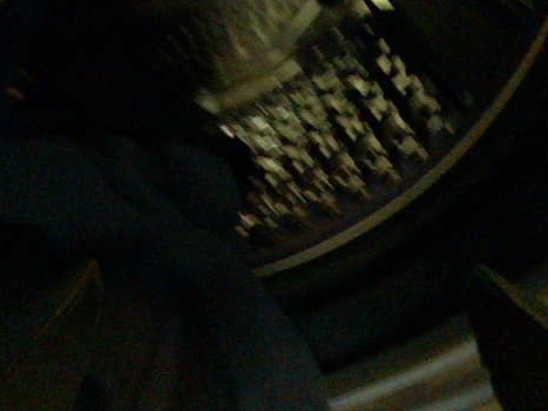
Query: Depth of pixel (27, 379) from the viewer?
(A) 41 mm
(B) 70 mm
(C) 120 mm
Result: B
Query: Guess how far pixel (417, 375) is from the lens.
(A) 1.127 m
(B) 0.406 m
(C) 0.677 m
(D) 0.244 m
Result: D
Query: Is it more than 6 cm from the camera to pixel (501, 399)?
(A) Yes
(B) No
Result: A
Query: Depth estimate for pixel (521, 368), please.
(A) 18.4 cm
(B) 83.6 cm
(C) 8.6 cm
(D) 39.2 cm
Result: C
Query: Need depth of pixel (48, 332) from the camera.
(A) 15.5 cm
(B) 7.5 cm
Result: B
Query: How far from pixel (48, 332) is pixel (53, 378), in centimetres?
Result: 0.9 cm
